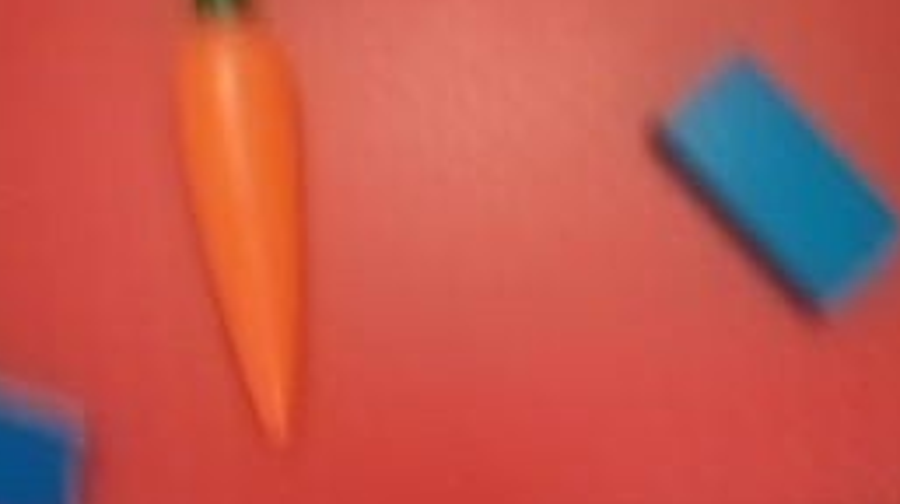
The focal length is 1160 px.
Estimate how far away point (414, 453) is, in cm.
27.3
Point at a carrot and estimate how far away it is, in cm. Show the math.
Location: (232, 92)
Endpoints: (188, 171), (300, 160)
Size in pixels = √((300 − 188)² + (171 − 160)²) = 113 px
Actual size ≈ 2.5 cm
Depth = focal length × actual size ÷ size in pixels = 1160 × 2.5 ÷ 113 = 25.7 cm
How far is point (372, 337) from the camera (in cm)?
27.5
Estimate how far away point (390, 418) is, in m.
0.27
